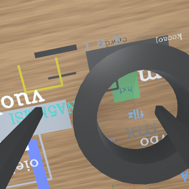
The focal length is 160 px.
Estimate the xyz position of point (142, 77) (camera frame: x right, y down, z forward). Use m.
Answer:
(0.043, -0.016, 0.139)

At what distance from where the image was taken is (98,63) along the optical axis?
0.11 metres

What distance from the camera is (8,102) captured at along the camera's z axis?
14.0 cm

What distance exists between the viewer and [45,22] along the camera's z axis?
130 mm

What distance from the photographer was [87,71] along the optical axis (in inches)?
5.39

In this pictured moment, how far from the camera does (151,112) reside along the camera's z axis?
144 millimetres

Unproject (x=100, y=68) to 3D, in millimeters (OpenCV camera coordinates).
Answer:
(4, -19, 113)

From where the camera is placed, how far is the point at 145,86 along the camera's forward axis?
0.14 m

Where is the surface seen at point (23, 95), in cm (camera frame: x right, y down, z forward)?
(-6.4, 0.1, 13.9)

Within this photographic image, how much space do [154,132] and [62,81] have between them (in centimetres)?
9.9

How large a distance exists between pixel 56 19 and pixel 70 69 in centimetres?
4.3

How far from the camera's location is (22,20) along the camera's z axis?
0.424 feet

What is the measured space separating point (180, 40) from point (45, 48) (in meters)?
0.12

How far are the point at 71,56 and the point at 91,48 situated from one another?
0.063 feet

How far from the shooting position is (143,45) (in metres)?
0.11

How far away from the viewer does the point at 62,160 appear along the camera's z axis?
0.15 metres
